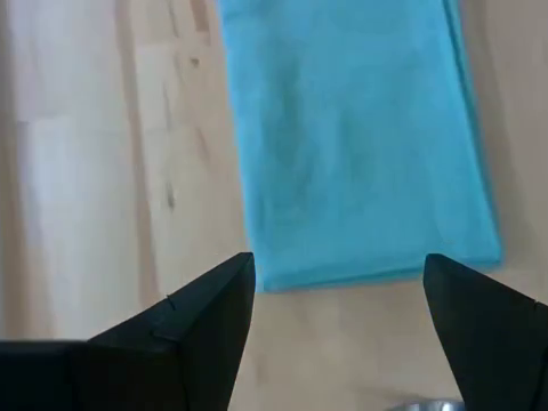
Input: distance gripper fingertips→the teal napkin at (367, 195)?
Output: approximately 3.4 in
